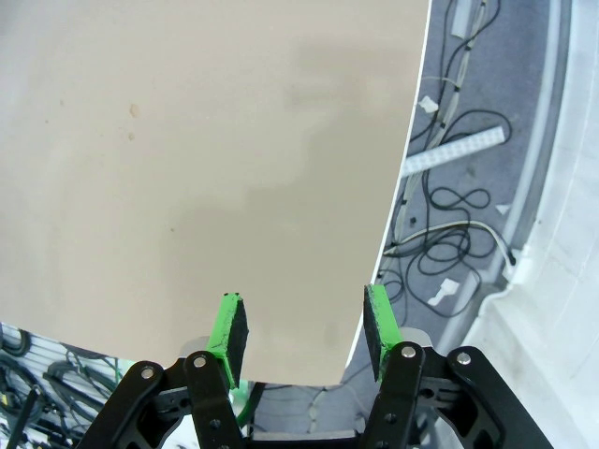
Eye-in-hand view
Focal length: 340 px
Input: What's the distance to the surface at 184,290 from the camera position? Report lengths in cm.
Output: 31.9 centimeters, roughly.
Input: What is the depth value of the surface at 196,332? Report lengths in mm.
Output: The camera is 344 millimeters from the surface at 196,332.
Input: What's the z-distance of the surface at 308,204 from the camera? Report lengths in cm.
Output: It's about 28.8 centimeters away.
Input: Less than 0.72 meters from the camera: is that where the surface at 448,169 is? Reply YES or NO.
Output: NO
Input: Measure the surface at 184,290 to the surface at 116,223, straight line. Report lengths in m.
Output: Roughly 0.094 meters in a straight line.
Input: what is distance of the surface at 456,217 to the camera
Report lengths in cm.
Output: It's roughly 121.2 centimeters from the lens.
